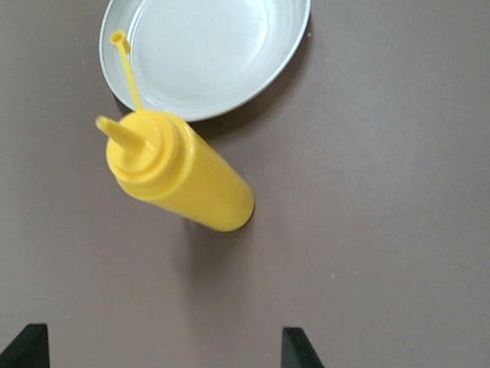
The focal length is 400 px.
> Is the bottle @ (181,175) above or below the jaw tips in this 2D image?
above
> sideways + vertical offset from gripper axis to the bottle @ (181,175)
right 4 mm, then up 63 mm
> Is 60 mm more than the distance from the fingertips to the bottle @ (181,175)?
no
